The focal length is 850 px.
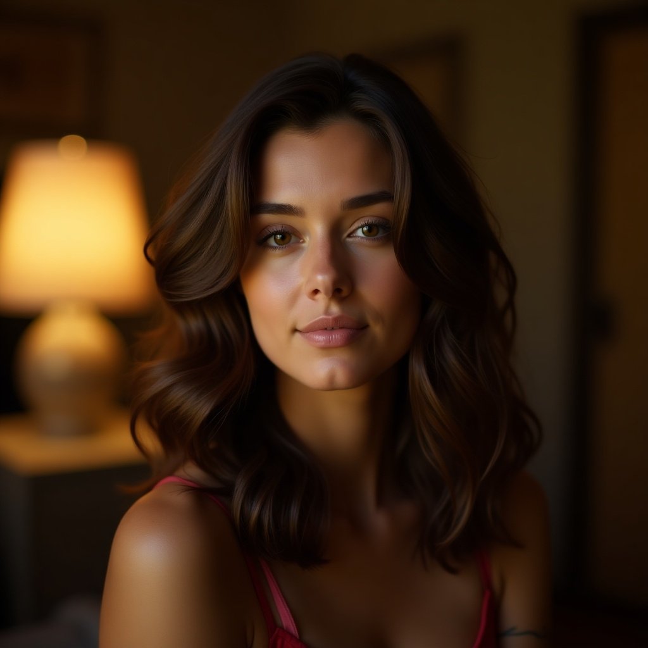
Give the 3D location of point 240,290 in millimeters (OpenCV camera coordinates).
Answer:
(-115, -46, 1167)

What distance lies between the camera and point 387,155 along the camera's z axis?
1.06m

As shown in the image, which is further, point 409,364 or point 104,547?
point 104,547

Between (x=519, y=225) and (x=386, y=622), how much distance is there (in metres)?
2.64

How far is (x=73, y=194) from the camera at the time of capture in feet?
9.23

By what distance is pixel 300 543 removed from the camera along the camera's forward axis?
107 centimetres

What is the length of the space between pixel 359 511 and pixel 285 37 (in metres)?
3.93

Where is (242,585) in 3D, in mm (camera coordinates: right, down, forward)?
(-96, 310, 1003)

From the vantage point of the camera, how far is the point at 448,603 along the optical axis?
1.18 metres

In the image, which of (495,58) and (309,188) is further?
(495,58)

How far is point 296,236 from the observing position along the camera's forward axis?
3.46 ft

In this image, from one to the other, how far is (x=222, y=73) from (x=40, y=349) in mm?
2214

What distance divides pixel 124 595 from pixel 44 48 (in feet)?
11.4

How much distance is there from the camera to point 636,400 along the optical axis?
3209 mm

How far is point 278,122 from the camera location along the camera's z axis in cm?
107

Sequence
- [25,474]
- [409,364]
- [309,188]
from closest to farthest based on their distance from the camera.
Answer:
[309,188] → [409,364] → [25,474]

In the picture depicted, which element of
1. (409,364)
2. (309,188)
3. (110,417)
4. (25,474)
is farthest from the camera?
(110,417)

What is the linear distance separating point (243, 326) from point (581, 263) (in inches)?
95.0

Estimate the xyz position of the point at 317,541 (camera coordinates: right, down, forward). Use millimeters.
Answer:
(-8, 285, 1107)

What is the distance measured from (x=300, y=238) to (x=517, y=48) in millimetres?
2753

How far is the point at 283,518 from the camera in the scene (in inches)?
42.2

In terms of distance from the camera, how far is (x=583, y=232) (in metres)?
3.28

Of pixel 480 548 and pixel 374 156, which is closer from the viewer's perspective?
pixel 374 156
